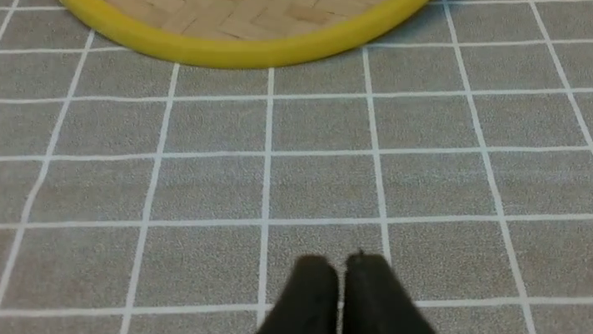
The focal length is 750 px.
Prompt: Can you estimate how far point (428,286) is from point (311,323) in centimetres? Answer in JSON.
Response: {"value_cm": 18.9}

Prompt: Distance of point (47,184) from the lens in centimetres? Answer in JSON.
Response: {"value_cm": 31.7}

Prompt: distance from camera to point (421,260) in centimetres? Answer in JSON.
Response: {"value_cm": 28.4}

